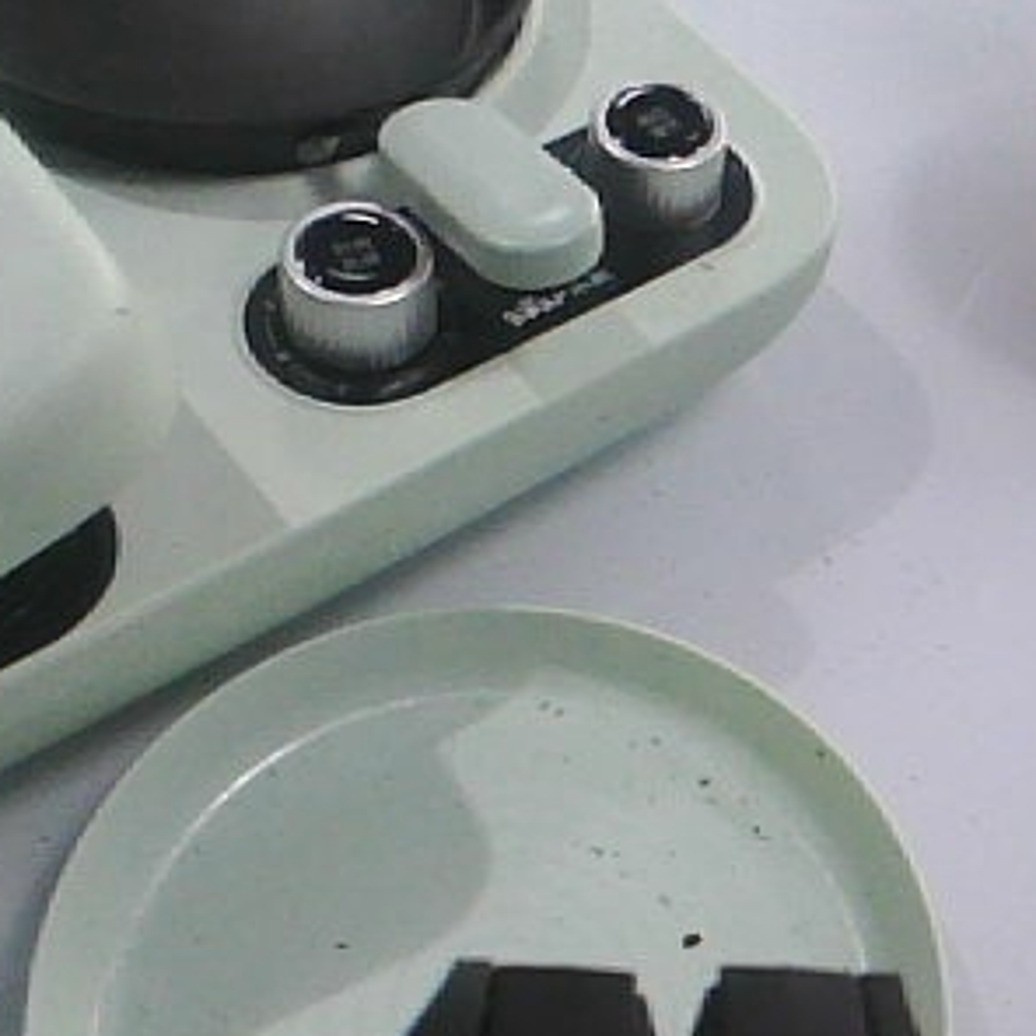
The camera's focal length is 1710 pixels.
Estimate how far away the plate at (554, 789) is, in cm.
35.8
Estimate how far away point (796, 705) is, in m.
0.42
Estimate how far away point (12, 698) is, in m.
0.34
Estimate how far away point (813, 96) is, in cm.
54.9
